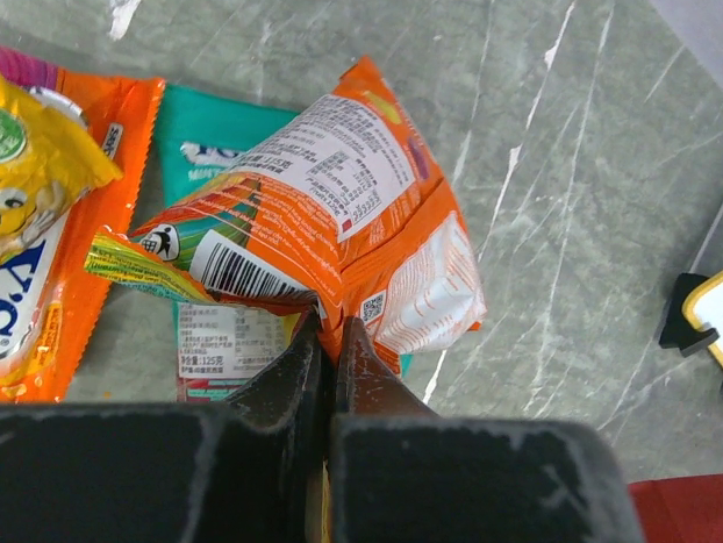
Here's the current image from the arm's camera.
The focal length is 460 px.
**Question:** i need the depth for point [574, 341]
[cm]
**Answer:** It's roughly 34.5 centimeters from the lens.

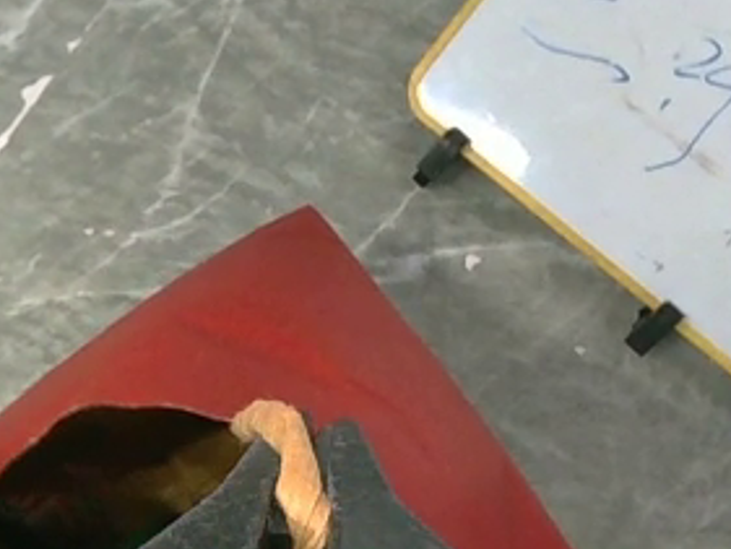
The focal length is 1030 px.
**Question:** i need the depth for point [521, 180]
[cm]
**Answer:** It's roughly 55.4 centimeters from the lens.

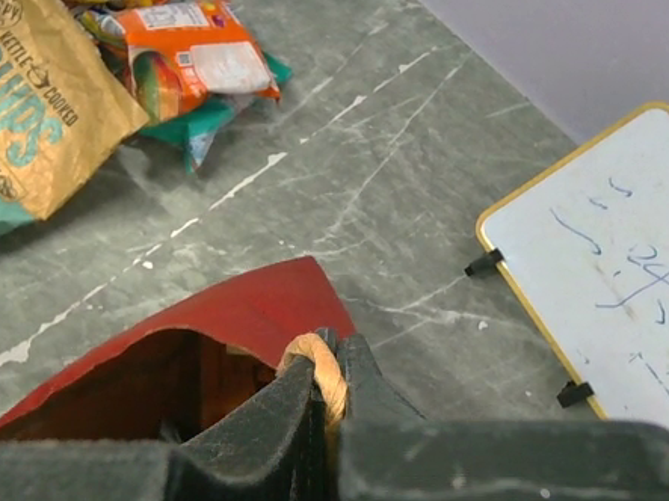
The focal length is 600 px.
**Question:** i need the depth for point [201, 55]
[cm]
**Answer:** It's roughly 54.7 centimeters from the lens.

